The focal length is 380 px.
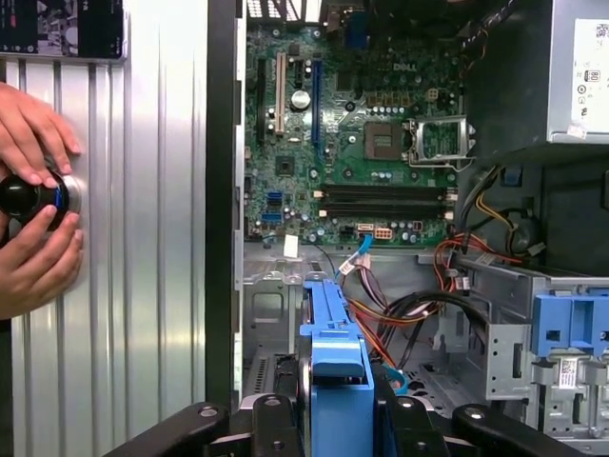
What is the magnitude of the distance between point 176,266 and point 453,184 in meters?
0.334

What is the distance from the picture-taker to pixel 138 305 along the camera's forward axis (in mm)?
442

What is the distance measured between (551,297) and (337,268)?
0.214 m

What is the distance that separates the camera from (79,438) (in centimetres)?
44.7

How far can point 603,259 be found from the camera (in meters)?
0.348

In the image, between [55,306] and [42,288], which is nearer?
[42,288]

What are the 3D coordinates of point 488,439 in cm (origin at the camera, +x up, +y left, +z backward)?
(-5.4, -4.8, -9.8)

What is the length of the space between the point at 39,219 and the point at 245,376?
0.268 m

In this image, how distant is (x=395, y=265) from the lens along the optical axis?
17.36 inches

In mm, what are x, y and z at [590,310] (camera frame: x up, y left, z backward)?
(-60, -220, -286)

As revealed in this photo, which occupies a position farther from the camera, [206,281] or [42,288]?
[42,288]

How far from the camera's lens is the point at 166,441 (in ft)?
0.299

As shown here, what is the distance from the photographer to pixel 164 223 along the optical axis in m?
0.439

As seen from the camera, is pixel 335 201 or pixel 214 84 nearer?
pixel 214 84

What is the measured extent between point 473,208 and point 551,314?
180mm

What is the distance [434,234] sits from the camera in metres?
0.430

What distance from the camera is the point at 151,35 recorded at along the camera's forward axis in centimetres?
42.8
